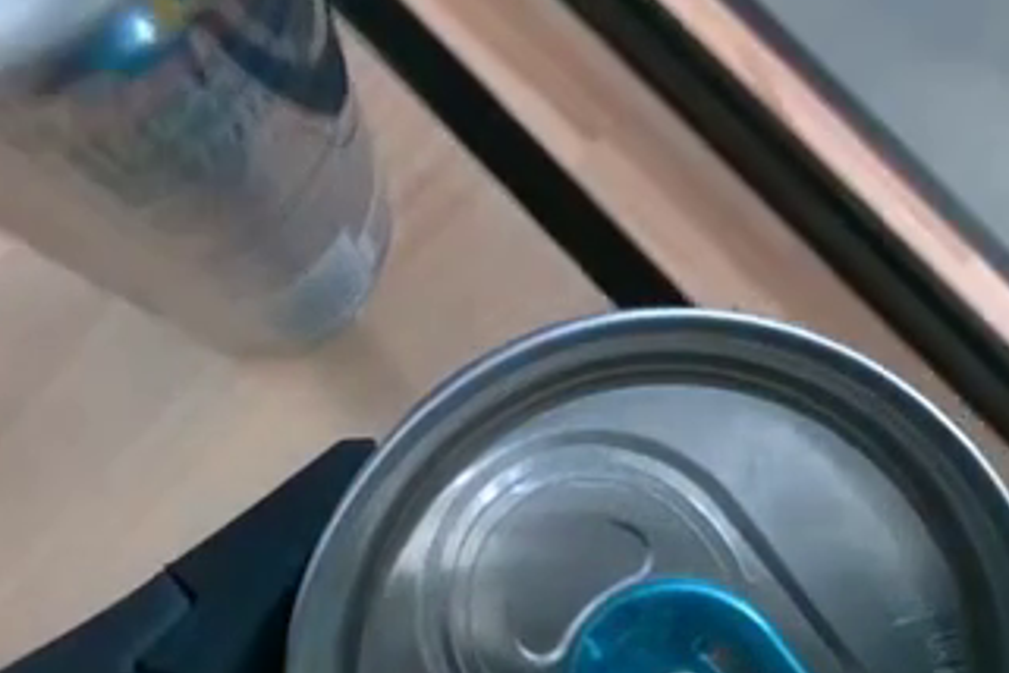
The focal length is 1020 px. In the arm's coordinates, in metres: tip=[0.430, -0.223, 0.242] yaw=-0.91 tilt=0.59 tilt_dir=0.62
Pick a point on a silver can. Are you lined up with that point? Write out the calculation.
Silver can: pixel (674, 608)
Where the gripper would land: (648, 480)
Error right in the picture ≈ -0.003 m
Error up in the picture ≈ -0.010 m
Picture right, in the arm's axes = (cos(yaw), sin(yaw)) = (cos(-0.91), sin(-0.91)) = (0.614, -0.790)
Picture up, in the arm's axes = (-sin(yaw), cos(yaw)) = (0.790, 0.614)
Move = error right * picture right + error up * picture up = -0.003 * (0.614, -0.790) + (-0.010) * (0.790, 0.614) = (-0.010, -0.004) m
Target = tip + move = (0.430, -0.223) + (-0.010, -0.004) = (0.420, -0.227) m
Length of the move = sqrt((-0.010)^2 + (-0.004)^2) = 0.011 m
Lined up (within 0.02 m)? 0.011 < 0.02, so yes
